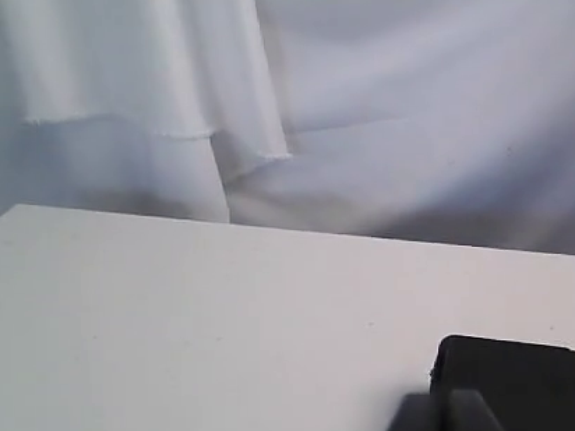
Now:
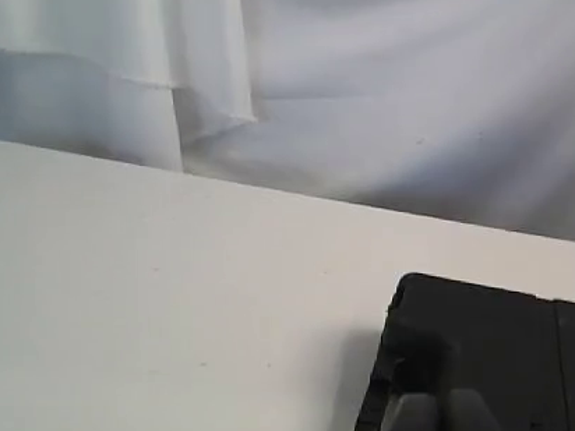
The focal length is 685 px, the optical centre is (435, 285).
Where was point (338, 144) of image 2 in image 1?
[370, 170]
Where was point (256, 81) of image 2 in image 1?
[286, 116]
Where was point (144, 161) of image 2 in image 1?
[191, 210]
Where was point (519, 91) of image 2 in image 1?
[544, 106]
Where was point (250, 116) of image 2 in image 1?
[285, 153]
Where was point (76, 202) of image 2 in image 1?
[134, 270]
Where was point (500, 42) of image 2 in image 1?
[521, 61]
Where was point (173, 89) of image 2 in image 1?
[210, 137]
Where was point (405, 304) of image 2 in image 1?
[446, 372]
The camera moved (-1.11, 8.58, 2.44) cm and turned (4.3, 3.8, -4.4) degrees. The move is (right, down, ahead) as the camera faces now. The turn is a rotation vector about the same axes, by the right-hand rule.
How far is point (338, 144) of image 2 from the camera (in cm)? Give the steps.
In image 1: (370, 170)
Lens distortion: small
With the camera's turn undone = (370, 170) rotated by (-4.3, -3.8, 4.4) degrees = (332, 215)
Shift in y = 215 − 144 = 71 px
Pixels from centre = 215 − 285 = -70 px
Depth = (focal length × move down − pixels from centre × move ahead) ÷ shift = (685 × 8.58 − (-70) × 2.44) ÷ 71 = (5877.3 − (-170.8)) ÷ 71 = 6048.1 ÷ 71 = 85.2 cm
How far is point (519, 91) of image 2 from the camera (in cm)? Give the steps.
In image 1: (544, 106)
Lens distortion: small
With the camera's turn undone = (544, 106) rotated by (-4.3, -3.8, 4.4) degrees = (508, 168)
Shift in y = 168 − 91 = 77 px
Pixels from centre = 168 − 285 = -117 px
Depth = (focal length × move down − pixels from centre × move ahead) ÷ shift = (685 × 8.58 − (-117) × 2.44) ÷ 77 = (5877.3 − (-285.48)) ÷ 77 = 6162.78 ÷ 77 = 80.0 cm
